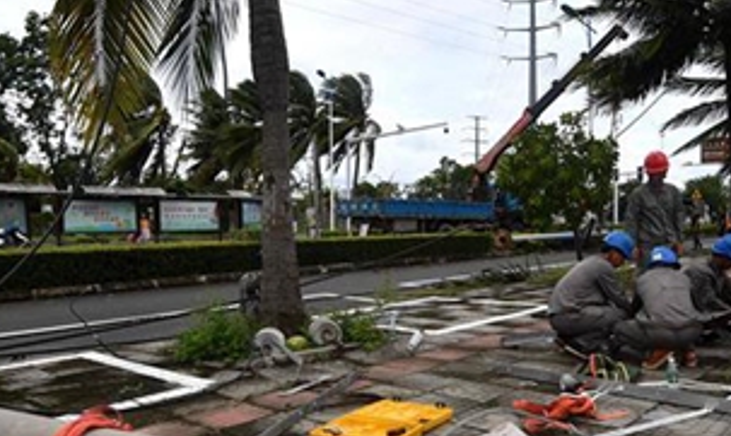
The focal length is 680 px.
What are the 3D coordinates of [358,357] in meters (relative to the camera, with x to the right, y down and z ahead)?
(-0.05, 1.32, 6.35)

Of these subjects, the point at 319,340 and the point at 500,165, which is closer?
the point at 319,340

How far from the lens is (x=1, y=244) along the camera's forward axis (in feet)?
61.3

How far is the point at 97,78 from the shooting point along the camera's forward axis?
21.4 ft

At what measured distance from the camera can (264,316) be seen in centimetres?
693

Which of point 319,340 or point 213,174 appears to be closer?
point 319,340

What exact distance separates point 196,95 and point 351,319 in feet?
10.6

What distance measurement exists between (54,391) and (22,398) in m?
0.25

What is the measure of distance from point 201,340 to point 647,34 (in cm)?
1192

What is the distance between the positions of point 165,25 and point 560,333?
5078mm

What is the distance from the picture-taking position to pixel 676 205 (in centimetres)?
763

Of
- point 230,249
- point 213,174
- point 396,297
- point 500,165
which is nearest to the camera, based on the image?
point 396,297

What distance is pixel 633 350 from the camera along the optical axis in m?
5.66

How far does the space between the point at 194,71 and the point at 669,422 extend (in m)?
6.24

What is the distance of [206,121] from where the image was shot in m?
36.3

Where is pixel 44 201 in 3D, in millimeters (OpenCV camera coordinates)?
(-10471, -531, 22998)

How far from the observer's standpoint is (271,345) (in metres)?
6.11

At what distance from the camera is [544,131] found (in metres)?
22.3

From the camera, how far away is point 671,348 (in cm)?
552

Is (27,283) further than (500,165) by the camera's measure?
No

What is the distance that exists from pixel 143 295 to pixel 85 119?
7.88 metres

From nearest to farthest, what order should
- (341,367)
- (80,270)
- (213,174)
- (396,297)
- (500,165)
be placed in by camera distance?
(341,367)
(396,297)
(80,270)
(500,165)
(213,174)

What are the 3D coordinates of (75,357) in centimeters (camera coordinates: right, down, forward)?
(-285, 139, 690)
